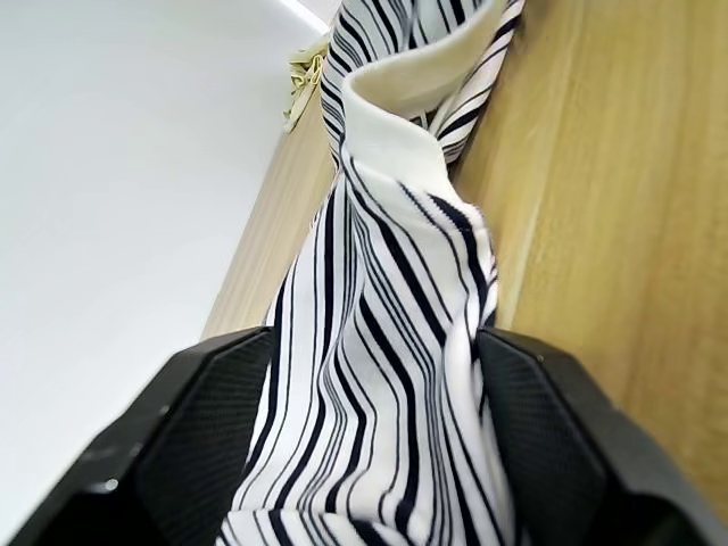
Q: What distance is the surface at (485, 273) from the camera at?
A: Approximately 10.3 cm.
